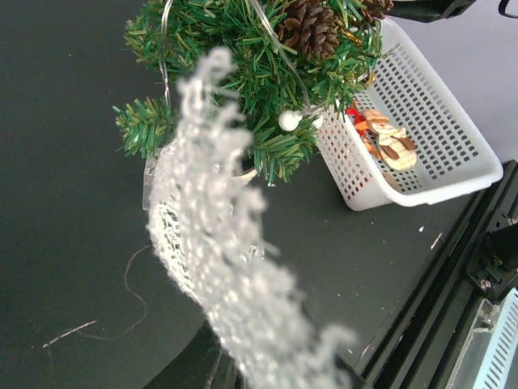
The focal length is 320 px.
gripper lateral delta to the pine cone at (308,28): Right by 2.5 cm.
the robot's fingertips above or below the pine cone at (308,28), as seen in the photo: Below.
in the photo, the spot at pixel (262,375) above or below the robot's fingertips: Below.
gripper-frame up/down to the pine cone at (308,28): Up by 8.0 cm.
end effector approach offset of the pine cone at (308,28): 13.2 cm.
